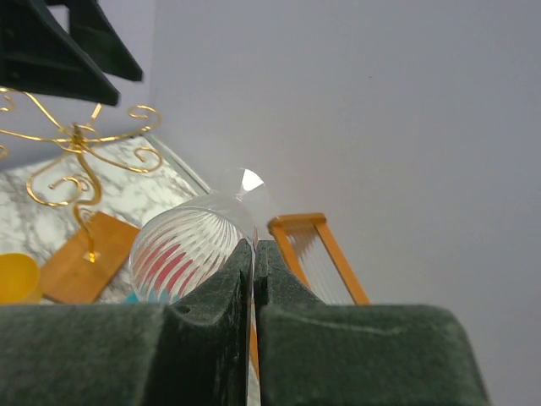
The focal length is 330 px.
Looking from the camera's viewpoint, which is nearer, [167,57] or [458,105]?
[458,105]

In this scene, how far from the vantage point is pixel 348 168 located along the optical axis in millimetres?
642

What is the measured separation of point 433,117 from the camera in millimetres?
510

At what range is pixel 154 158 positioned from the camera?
0.955 m

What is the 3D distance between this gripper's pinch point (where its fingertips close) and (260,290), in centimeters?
5.7

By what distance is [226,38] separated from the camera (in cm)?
71.4

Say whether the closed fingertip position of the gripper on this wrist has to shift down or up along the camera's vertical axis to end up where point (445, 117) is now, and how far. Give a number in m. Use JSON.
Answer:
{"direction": "up", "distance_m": 0.149}

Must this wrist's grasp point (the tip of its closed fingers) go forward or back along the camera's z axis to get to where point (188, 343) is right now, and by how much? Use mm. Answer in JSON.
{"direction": "back", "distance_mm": 111}

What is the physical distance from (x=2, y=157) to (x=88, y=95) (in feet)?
2.237

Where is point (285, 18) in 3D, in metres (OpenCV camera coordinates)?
(0.024, -0.344, 0.610)

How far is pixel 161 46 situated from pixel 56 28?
0.681 metres

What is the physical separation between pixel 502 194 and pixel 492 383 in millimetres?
380

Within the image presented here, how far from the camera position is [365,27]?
52.6 cm

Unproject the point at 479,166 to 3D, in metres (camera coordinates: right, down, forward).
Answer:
(0.310, -0.057, 0.493)

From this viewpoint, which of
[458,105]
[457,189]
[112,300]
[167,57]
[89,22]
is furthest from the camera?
[167,57]

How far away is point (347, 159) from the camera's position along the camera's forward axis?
0.636m

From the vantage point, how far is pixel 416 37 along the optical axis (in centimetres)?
48.5

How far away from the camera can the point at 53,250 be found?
677 mm

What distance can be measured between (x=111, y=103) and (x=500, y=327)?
0.671m

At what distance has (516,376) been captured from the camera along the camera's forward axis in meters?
0.580

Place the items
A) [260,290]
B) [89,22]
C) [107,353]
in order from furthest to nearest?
[89,22] > [260,290] > [107,353]

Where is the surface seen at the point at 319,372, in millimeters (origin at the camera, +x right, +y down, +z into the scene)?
(4, 16, 31)

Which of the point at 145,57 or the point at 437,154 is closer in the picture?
the point at 437,154

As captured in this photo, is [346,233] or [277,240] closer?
[277,240]

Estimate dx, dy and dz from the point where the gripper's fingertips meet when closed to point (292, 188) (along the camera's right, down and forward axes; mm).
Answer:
(54, -55, 603)

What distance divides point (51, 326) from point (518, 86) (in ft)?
1.805

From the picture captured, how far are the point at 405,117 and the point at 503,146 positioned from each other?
14.5 cm
